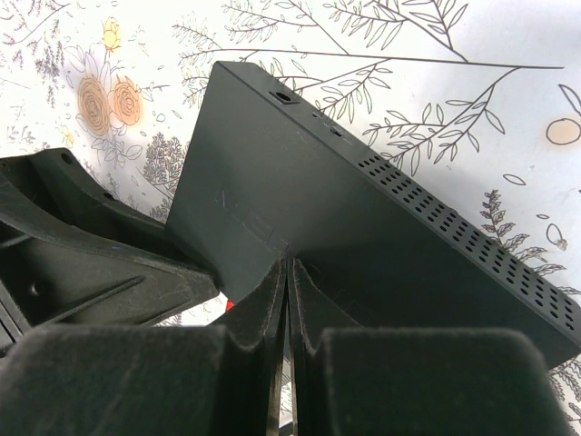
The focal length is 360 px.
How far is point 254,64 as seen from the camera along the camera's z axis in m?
0.15

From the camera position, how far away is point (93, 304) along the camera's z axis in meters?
0.17

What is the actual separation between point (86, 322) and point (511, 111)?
0.20 m

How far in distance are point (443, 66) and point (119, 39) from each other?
0.19m

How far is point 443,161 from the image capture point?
0.424ft

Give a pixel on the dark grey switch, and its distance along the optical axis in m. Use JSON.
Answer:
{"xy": [309, 182], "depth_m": 0.134}

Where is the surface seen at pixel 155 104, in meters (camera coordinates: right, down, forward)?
(-0.079, -0.069, 0.208)

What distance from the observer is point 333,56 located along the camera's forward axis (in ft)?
0.46

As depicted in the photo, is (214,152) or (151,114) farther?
(151,114)

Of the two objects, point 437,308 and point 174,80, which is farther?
point 174,80

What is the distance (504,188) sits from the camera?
0.397ft

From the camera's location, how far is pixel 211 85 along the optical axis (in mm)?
144

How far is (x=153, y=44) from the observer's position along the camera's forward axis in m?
0.19

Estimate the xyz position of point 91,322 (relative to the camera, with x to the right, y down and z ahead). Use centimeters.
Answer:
(-9.9, 5.0, 17.6)

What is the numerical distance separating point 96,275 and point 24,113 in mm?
233

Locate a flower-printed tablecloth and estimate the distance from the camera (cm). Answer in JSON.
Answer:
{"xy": [454, 91], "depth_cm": 12.1}

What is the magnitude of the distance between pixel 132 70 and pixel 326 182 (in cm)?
15.4

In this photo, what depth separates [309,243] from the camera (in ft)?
0.47

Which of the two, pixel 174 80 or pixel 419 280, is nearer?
pixel 419 280
